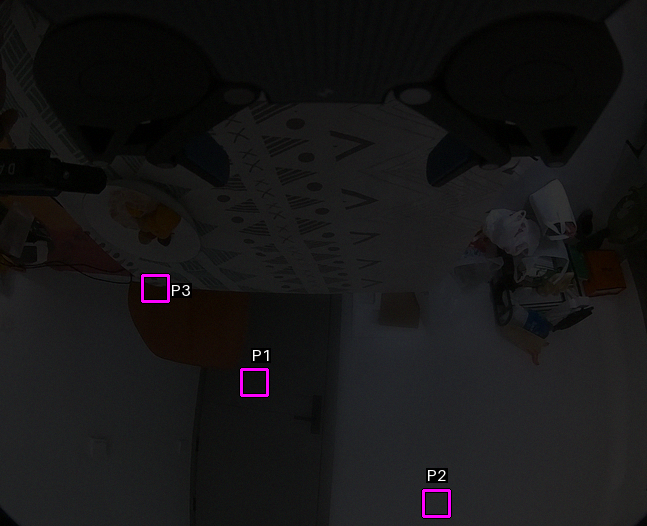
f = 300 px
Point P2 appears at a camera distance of 1.18 metres.
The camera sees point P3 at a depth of 0.90 metres.
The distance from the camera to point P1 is 1.67 metres.
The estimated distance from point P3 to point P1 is 1.02 metres.
